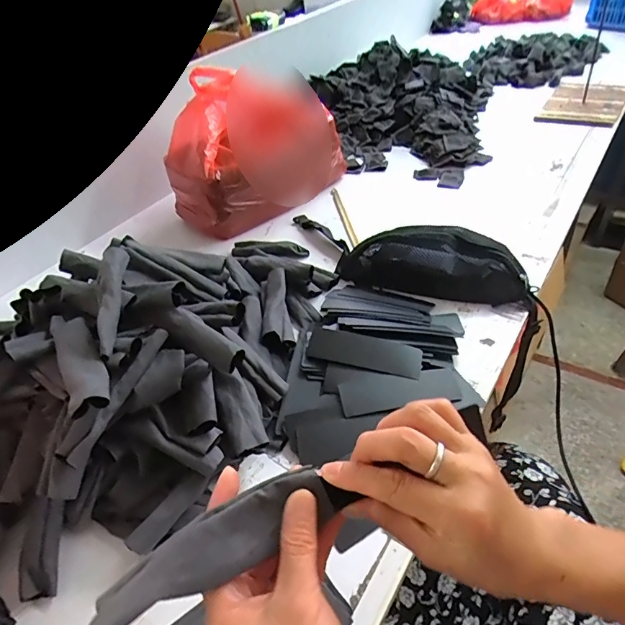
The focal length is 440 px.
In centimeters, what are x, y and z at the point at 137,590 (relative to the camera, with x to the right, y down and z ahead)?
(-9.4, 14.8, 23.4)

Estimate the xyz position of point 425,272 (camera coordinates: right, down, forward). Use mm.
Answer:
(179, -63, 692)

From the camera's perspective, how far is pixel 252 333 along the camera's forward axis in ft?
1.98

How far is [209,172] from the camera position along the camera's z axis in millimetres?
796

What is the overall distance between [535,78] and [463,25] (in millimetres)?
793

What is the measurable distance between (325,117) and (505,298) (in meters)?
0.54

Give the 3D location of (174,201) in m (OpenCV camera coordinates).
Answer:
(-0.304, -0.244, 0.969)

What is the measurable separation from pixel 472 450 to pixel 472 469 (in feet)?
0.06

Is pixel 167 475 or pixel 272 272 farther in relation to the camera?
pixel 272 272

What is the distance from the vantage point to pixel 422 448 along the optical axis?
24.5cm

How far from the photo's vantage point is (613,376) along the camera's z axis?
145.7 centimetres

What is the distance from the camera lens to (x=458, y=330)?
622 millimetres

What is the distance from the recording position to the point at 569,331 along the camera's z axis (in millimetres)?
1611

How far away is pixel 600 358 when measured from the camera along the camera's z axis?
1494 mm

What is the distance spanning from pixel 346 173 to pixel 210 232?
360mm

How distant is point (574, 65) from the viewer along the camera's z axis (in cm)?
125.5

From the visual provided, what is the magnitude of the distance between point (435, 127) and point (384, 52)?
365 mm

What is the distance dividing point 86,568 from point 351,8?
158.8 cm

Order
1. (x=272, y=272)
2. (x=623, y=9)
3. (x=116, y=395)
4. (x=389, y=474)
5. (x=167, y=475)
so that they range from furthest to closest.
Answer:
(x=623, y=9) > (x=272, y=272) > (x=167, y=475) > (x=116, y=395) > (x=389, y=474)

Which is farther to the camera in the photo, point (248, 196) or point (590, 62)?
point (590, 62)

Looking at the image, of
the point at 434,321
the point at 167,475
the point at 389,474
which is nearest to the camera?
the point at 389,474

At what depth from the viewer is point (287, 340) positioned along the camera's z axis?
61.3cm

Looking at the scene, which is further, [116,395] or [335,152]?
[335,152]
